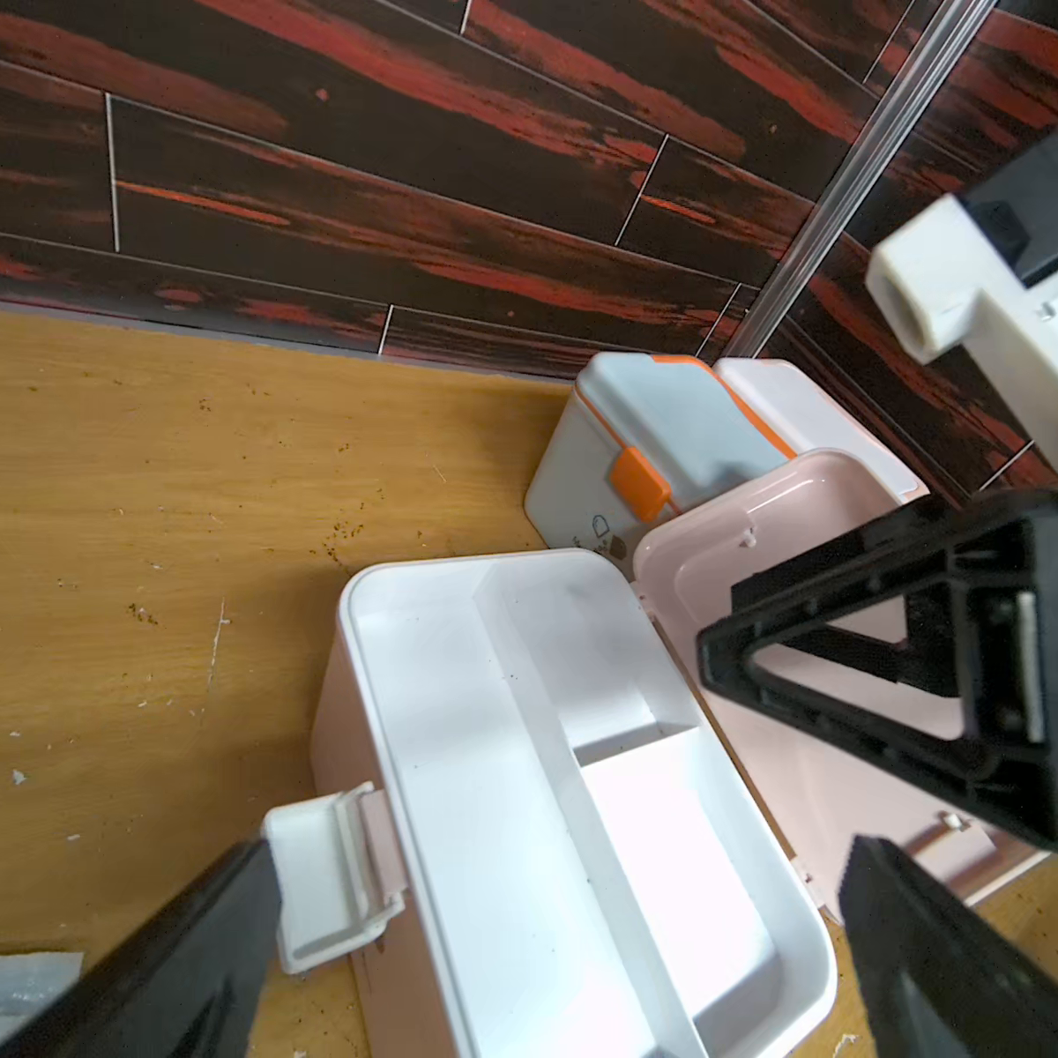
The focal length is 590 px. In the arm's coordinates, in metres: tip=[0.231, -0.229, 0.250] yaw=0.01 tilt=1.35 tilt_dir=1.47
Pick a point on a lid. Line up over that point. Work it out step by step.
Lid: pixel (666, 406)
Spot straight below the gripper: below the picture
Error right in the picture ≈ 0.131 m
Error up in the picture ≈ 0.355 m
Picture right, in the arm's axes = (cos(yaw), sin(yaw)) = (cos(0.01), sin(0.01)) = (1.000, 0.010)
Picture up, in the arm's axes = (-sin(yaw), cos(yaw)) = (-0.010, 1.000)
Move = error right × picture right + error up × picture up = 0.131 × (1.000, 0.010) + 0.355 × (-0.010, 1.000) = (0.127, 0.356) m
Goal = tip + move = (0.231, -0.229) + (0.127, 0.356) = (0.358, 0.127) m
Distance to move = √(0.127² + 0.356²) = 0.378 m
Lined up to begin with (within 0.02 m)? 0.378 ≥ 0.02, so no
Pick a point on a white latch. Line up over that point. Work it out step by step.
White latch: pixel (331, 835)
Spot straight below the gripper: below the picture
Error right in the picture ≈ -0.023 m
Error up in the picture ≈ 0.051 m
Picture right, in the arm's axes = (cos(yaw), sin(yaw)) = (cos(0.01), sin(0.01)) = (1.000, 0.010)
Picture up, in the arm's axes = (-sin(yaw), cos(yaw)) = (-0.010, 1.000)
Move = error right × picture right + error up × picture up = -0.023 × (1.000, 0.010) + 0.051 × (-0.010, 1.000) = (-0.024, 0.051) m
Goal = tip + move = (0.231, -0.229) + (-0.024, 0.051) = (0.207, -0.178) m
Distance to move = √((-0.024)² + 0.051²) = 0.056 m
Lined up to begin with (within 0.02 m)? 0.056 ≥ 0.02, so no
